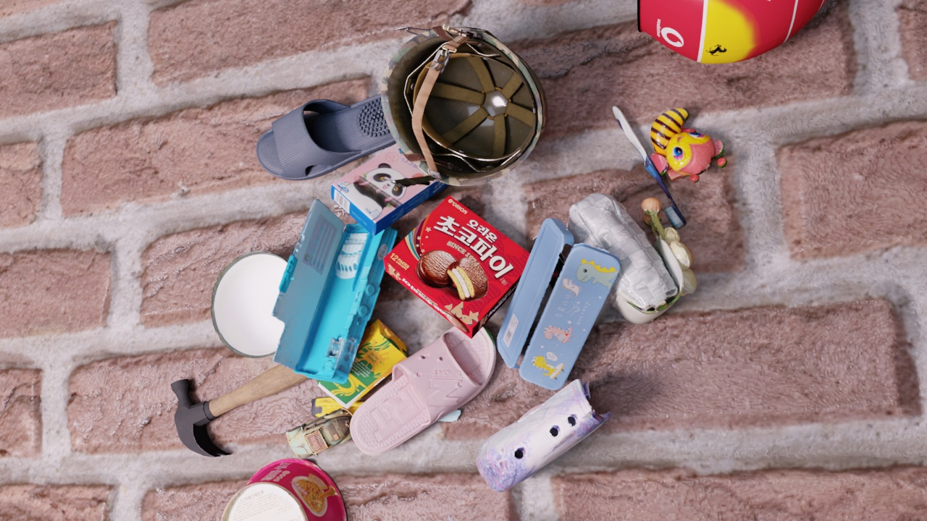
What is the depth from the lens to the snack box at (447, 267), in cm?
88.9
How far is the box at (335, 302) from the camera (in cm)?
88.9
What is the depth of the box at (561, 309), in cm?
82.1
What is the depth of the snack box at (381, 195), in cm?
91.8
